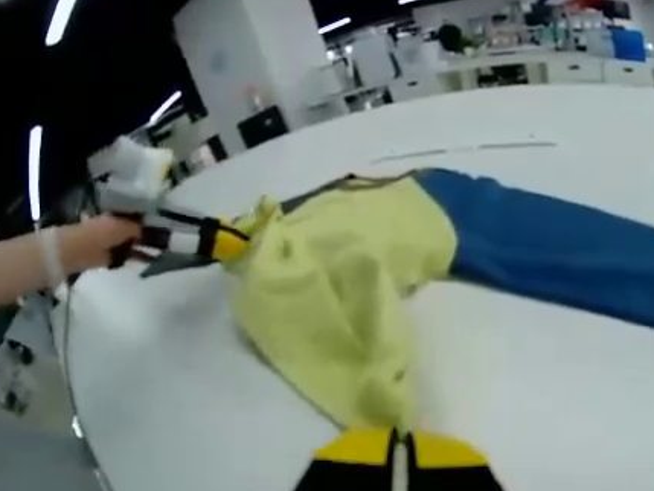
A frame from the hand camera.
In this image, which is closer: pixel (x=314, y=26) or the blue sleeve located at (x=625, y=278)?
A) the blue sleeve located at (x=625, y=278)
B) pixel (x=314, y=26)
A)
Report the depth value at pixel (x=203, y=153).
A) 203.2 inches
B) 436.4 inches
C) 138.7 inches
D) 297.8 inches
A)
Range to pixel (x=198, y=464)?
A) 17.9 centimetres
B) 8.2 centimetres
A)
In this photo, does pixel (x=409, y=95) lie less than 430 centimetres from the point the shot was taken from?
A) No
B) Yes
B)
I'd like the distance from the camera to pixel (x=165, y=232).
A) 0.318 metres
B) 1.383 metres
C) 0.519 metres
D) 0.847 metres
A)
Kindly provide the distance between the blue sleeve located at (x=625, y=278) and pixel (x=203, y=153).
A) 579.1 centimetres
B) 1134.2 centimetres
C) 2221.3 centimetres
A)
